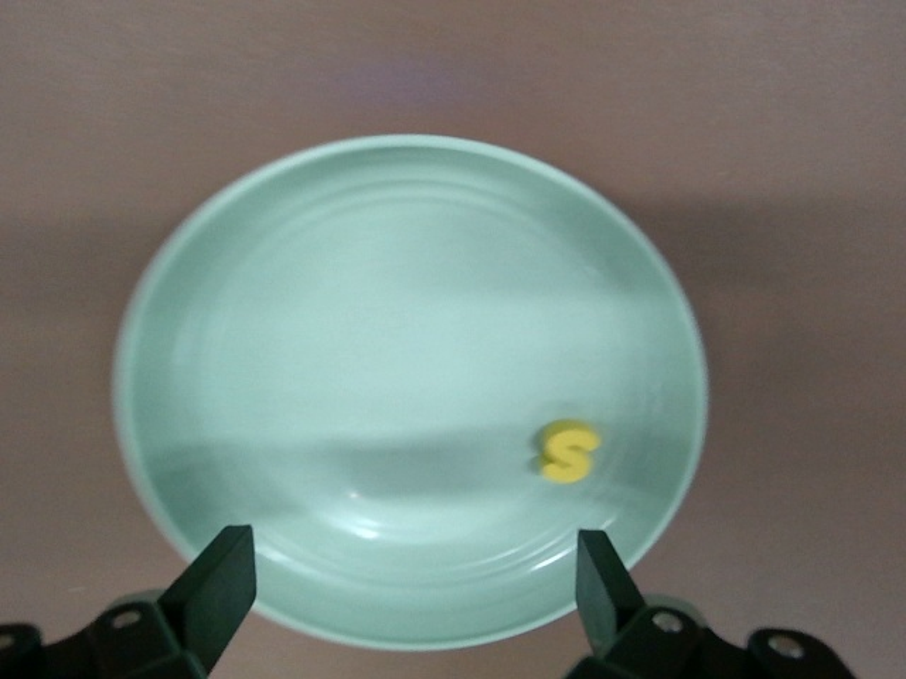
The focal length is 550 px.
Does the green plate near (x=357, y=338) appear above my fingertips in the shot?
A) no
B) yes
B
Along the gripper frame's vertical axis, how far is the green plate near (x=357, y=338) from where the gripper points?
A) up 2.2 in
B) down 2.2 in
A
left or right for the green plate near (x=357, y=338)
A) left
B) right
A
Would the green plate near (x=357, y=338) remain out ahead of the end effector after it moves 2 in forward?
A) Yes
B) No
B
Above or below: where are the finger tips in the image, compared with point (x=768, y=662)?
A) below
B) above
B
